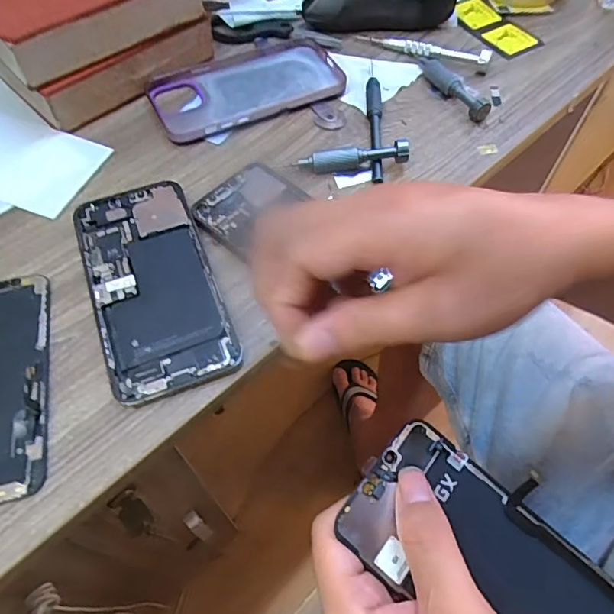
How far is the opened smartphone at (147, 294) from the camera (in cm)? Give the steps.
Edge pixels: (118, 193), (183, 390)
True size parallel to the image plane ≈ 13.6 cm
Size in the image = √((183 − 118)² + (390 − 193)²) = 207 px
Focal length ≈ 490 px
Distance = focal length × true size / size in the image = 490 × 13.6 / 207 = 32.2 cm
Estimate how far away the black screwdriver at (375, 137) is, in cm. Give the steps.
Edge pixels: (372, 76), (378, 183)
True size parallel to the image plane ≈ 8.7 cm
Size in the image = √((378 − 372)² + (183 − 76)²) = 107 px
Distance = focal length × true size / size in the image = 490 × 8.7 / 107 = 39.8 cm
